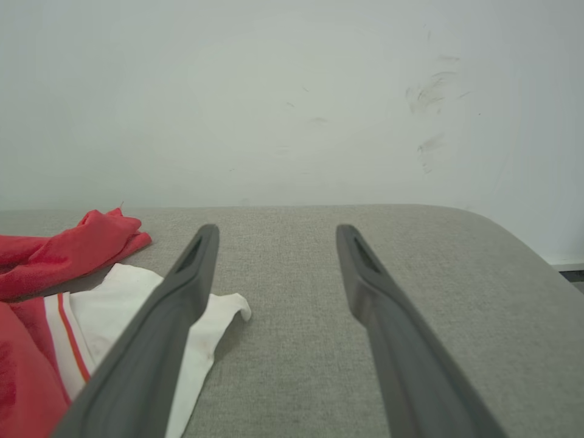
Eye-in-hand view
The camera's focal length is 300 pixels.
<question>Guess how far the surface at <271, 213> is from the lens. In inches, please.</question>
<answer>About 14.8 in.</answer>
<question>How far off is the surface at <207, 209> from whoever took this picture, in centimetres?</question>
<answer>About 39.1 cm.</answer>
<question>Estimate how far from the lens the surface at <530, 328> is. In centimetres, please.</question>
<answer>About 23.4 cm.</answer>
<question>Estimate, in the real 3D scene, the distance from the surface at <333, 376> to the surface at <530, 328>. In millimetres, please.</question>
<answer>About 165 mm.</answer>
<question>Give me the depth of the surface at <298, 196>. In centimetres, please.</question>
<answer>About 58.9 cm.</answer>
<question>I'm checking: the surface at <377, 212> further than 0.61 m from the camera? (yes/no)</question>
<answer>No.</answer>
